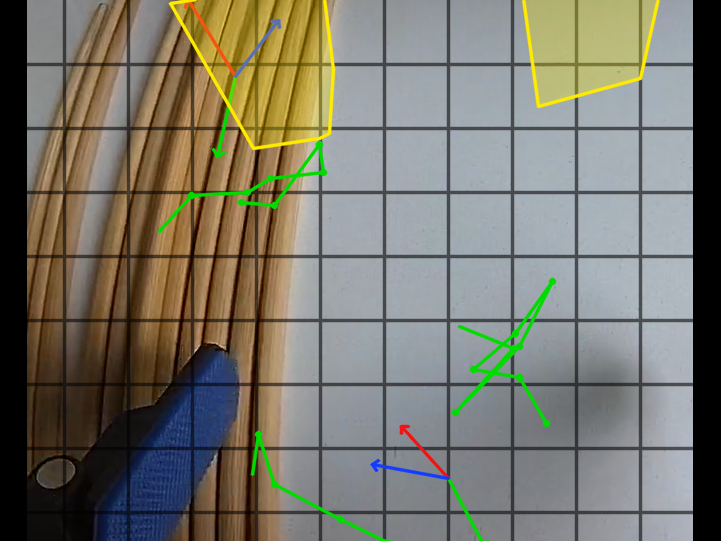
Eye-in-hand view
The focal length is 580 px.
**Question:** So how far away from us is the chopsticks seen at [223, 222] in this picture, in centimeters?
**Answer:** 15.3 centimetres

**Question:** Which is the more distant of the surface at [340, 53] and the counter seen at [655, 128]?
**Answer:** the surface at [340, 53]

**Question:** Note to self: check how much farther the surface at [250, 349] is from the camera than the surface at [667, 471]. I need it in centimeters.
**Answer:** 2.8 centimetres

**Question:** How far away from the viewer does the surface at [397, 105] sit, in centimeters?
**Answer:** 15.9 centimetres

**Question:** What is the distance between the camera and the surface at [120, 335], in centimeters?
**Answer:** 15.0 centimetres

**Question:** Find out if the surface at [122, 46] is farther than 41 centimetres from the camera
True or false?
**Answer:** false

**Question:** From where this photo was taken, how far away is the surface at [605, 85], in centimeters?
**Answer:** 14.7 centimetres

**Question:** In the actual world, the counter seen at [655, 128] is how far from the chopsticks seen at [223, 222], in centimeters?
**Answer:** 12.1 centimetres

